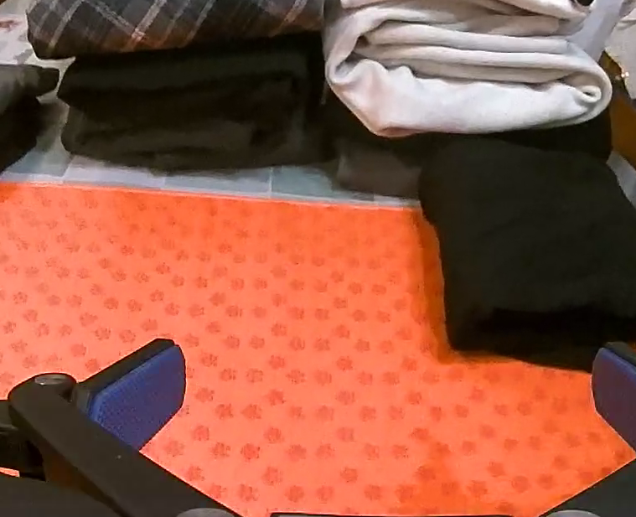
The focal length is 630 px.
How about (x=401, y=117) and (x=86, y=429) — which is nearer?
(x=86, y=429)

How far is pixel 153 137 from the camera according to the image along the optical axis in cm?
53.6

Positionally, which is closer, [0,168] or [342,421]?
[342,421]

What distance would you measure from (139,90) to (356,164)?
0.20 meters

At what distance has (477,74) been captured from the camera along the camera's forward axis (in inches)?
20.18

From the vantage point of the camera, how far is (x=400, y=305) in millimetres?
467

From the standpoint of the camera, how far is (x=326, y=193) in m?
0.57

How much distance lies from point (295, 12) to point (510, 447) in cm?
35.9

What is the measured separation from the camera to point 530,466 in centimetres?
36.4

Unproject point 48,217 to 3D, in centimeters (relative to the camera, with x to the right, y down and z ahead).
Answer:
(-23.2, -3.0, 50.0)

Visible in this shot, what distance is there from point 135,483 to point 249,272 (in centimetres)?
40.8

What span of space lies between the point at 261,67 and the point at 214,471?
0.32 m

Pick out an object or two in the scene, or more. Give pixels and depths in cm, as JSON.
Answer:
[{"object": "folded black garment", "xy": [535, 255], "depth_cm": 42.4}, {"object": "orange mat", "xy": [65, 281], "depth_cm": 44.7}, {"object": "counter", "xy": [275, 188], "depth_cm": 56.4}]

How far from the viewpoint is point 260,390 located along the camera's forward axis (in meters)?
0.40

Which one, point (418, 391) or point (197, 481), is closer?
point (197, 481)

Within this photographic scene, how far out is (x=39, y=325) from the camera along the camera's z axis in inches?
16.24

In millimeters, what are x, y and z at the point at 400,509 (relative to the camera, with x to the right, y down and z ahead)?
(44, 146, 339)
